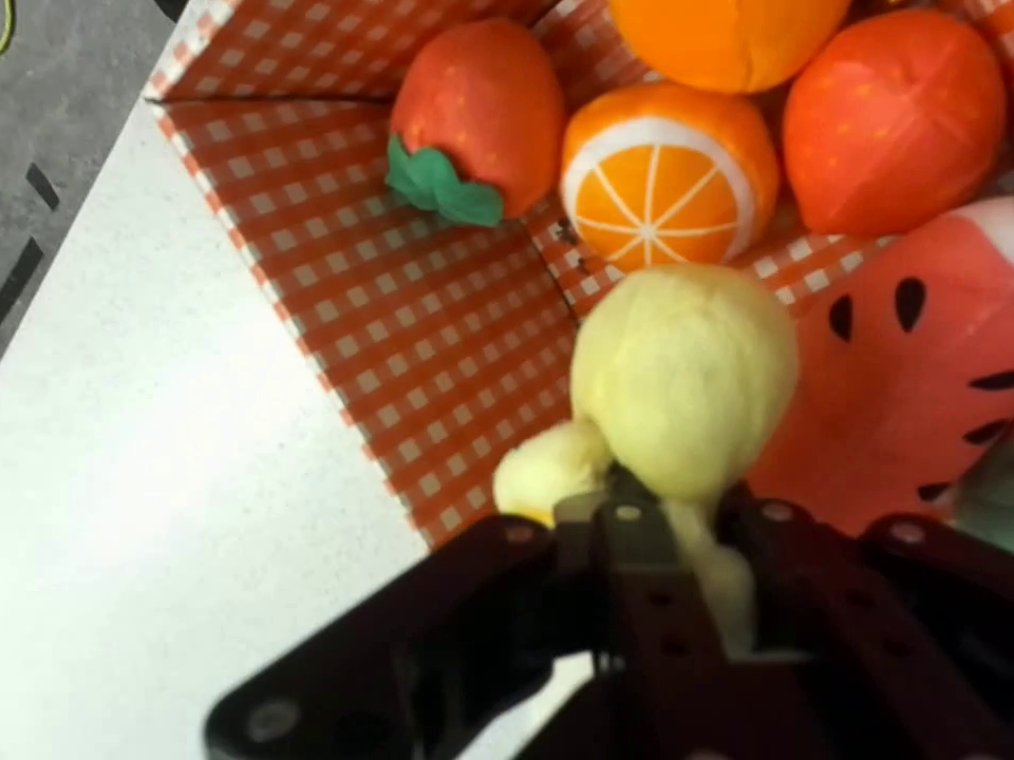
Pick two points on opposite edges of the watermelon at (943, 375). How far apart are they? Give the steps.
Actual size ≈ 5.0 cm
Opposite edges: (834, 285), (1007, 428)
Apparent size = sqrt((1007 - 834)^2 + (428 - 285)^2) = 224 px
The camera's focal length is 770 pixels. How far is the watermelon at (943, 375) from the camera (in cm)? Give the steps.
Depth = focal length * actual size / apparent size = 770 * 5.0 / 224 = 17.2 cm
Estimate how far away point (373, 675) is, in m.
0.09
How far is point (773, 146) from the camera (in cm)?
19.2
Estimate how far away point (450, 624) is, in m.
0.10
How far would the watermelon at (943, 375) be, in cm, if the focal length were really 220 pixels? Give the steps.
Depth = focal length * actual size / apparent size = 220 * 5.0 / 224 = 4.9 cm
